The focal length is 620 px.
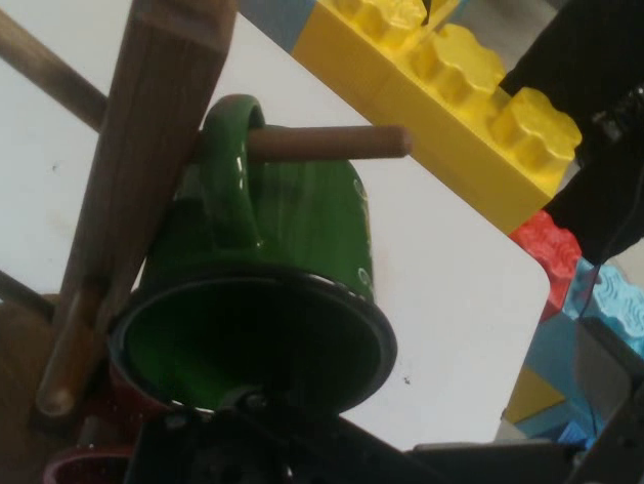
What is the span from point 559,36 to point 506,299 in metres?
0.55

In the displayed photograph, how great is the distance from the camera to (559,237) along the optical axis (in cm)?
104.5

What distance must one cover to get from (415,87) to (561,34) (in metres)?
0.26

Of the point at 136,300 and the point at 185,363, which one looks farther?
the point at 185,363

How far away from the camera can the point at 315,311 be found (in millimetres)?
223

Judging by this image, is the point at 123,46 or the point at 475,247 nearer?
the point at 123,46

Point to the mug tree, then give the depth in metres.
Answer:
[147, 149], 0.165 metres

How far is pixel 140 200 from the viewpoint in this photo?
18.1 centimetres

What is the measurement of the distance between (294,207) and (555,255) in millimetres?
919

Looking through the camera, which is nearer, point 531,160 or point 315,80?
point 315,80

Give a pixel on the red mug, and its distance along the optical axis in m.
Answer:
[83,469], 0.314 m

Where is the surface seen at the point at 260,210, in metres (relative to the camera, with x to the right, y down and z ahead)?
(-0.018, -0.009, 0.186)

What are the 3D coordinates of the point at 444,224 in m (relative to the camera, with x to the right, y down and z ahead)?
(0.122, -0.018, 0.617)

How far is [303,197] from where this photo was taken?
0.655 ft

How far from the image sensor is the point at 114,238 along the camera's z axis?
0.20 metres

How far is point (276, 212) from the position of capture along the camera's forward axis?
18.8cm

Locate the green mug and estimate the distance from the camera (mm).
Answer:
(272,284), 173 mm

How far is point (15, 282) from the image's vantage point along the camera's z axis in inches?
9.88

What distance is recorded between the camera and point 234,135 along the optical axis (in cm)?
17.0

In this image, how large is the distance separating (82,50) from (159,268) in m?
0.41
